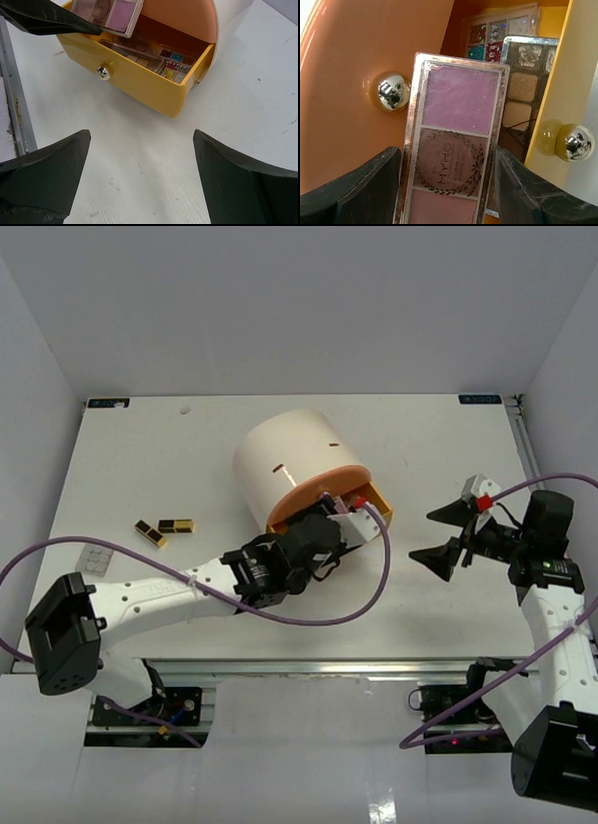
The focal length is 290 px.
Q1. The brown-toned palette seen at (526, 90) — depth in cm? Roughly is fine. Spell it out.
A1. nineteen centimetres

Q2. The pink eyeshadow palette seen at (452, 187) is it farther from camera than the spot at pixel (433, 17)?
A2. no

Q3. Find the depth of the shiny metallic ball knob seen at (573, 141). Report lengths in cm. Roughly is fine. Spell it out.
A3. sixteen centimetres

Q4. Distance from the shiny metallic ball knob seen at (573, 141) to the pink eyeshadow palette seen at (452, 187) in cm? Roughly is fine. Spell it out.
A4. seven centimetres

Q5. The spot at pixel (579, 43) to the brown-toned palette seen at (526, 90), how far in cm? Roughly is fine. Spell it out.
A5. five centimetres

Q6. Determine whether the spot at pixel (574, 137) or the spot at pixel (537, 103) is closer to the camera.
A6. the spot at pixel (574, 137)

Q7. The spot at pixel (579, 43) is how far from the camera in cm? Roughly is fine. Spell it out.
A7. sixteen centimetres

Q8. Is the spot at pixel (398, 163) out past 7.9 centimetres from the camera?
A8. yes

